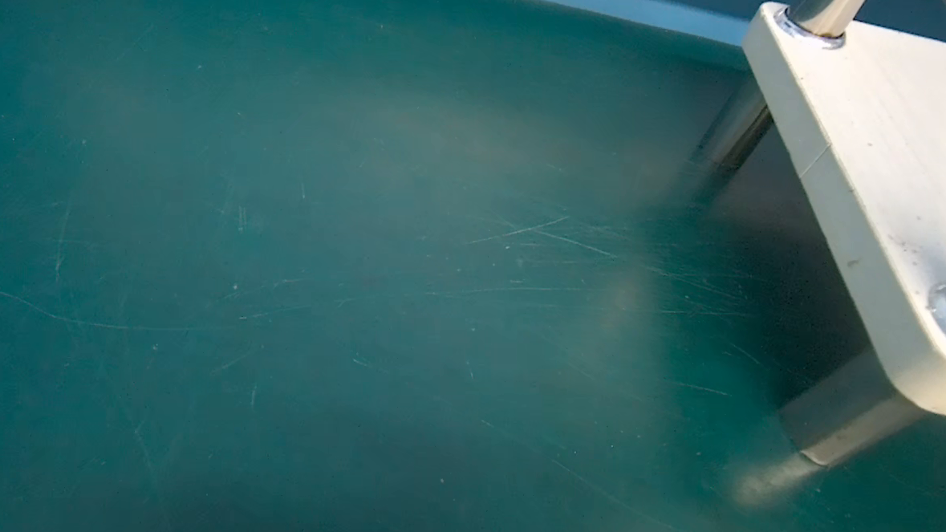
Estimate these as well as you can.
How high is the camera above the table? It's 165 mm up.
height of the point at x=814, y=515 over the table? Its height is 0 mm.
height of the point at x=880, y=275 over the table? It's 63 mm up.
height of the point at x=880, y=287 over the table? It's 62 mm up.
